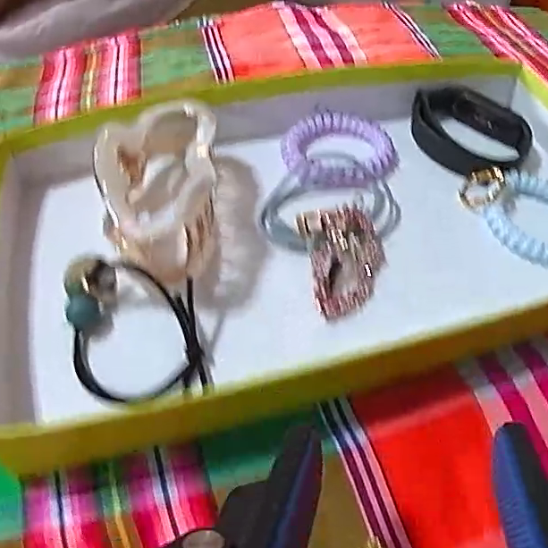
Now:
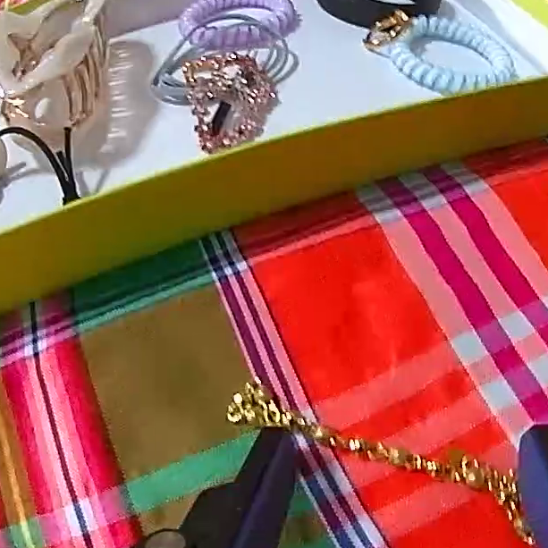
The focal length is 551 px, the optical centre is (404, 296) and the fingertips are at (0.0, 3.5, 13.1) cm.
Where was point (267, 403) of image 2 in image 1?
out of view
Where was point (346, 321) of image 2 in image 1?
[449, 491]
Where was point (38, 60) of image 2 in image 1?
[148, 184]
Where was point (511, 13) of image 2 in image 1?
out of view
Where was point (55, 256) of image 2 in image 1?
[187, 422]
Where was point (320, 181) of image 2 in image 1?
[428, 359]
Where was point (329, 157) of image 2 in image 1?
[438, 341]
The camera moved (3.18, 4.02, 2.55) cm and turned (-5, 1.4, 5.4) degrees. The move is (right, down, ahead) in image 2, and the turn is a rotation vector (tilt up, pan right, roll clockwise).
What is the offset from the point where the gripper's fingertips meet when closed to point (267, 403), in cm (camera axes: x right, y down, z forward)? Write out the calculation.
In image 1: out of view, so can't triangulate
Depth by eye ≈ 13.4 cm
Right of the camera = (x − centre x) × depth / focal length = (267 − 404) × 13.4 / 551 = -3.3 cm
Down from the camera = (y − centre y) × depth / focal length = (403 − 296) × 13.4 / 551 = 2.6 cm
From the fingertips = (right, down, depth) − fingertips = (-3.3, 2.6, 13.4) − (0.0, 3.5, 13.1) = (-3.3, -0.9, 0.3) cm
Between the fingers? maybe
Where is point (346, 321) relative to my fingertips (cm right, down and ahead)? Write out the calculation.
In image 1: (449, 491)
Lens distortion: too large to triangulate
Depth by eye ≈ 15.0 cm
Right of the camera = (x − centre x) × depth / focal length = (346 − 404) × 15.0 / 551 = -1.6 cm
Down from the camera = (y − centre y) × depth / focal length = (321 − 296) × 15.0 / 551 = 0.7 cm
From the fingertips = (right, down, depth) − fingertips = (-1.6, 0.7, 15.0) − (0.0, 3.5, 13.1) = (-1.6, -2.8, 1.9) cm
Between the fingers? no
